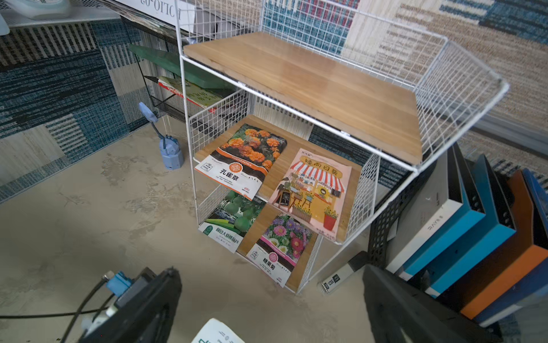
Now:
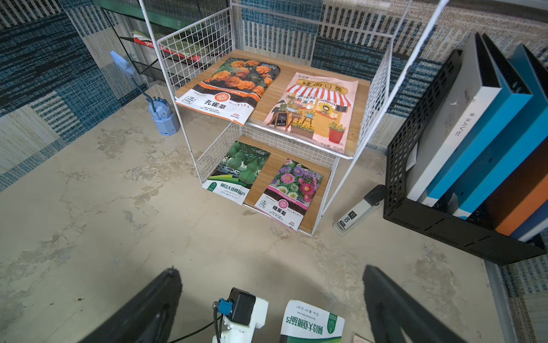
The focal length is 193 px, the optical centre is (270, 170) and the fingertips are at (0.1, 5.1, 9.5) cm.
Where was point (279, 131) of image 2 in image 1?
[282, 210]
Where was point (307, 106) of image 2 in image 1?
[307, 187]
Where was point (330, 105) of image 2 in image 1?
[326, 188]
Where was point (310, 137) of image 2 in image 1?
[308, 221]
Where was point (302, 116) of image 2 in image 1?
[303, 198]
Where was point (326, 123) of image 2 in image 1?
[322, 208]
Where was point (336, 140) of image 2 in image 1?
[329, 226]
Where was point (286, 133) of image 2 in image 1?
[288, 213]
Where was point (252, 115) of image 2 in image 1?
[260, 190]
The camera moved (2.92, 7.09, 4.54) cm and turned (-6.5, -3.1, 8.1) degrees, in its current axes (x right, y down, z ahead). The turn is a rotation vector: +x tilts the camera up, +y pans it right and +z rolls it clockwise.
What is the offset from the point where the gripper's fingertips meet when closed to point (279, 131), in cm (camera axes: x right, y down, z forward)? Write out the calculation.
Match in image 1: (282, 210)
Lens distortion: small, but non-square pixels can throw off triangulation
Depth ≈ 27.1 cm
Right of the camera ≈ 1.3 cm
Down from the camera ≈ -5.0 cm
Offset = (right, down, depth) − fingertips = (1.3, -5.0, 27.1) − (0.1, 5.1, 9.5) = (1.2, -10.1, 17.6) cm
Between the fingers? no
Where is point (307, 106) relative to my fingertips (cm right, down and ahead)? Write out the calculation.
Match in image 1: (307, 187)
Lens distortion: small, but non-square pixels can throw off triangulation
Depth ≈ 29.8 cm
Right of the camera ≈ 5.7 cm
Down from the camera ≈ -9.2 cm
Offset = (right, down, depth) − fingertips = (5.7, -9.2, 29.8) − (0.1, 5.1, 9.5) = (5.6, -14.3, 20.3) cm
Between the fingers? no
